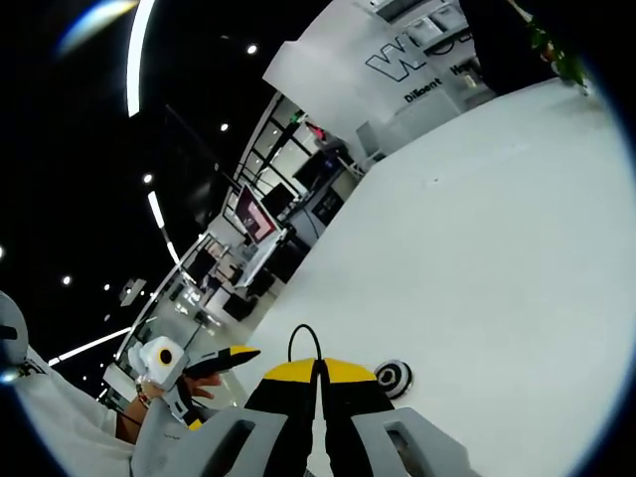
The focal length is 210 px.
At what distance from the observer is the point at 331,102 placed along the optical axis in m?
2.014

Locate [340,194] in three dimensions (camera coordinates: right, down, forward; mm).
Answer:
(242, -739, 2422)

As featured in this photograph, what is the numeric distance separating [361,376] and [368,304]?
0.245m

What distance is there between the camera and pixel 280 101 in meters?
2.889

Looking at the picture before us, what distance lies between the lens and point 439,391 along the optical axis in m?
0.139

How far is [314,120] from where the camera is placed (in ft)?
7.338

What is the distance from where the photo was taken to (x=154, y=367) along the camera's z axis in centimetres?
19.4

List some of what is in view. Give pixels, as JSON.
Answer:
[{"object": "ring", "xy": [305, 344]}]

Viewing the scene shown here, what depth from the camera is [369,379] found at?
7.7cm

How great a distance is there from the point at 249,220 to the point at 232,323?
3347 millimetres

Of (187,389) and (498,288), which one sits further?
(187,389)

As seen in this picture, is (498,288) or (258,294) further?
(258,294)

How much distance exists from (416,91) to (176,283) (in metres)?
6.087

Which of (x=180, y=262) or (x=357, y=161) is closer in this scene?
(x=357, y=161)

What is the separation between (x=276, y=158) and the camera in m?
3.941

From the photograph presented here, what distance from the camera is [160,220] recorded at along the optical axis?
2.780m

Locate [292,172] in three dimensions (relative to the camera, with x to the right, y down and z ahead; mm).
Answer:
(-560, -1717, 4038)

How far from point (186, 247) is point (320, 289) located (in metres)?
5.615
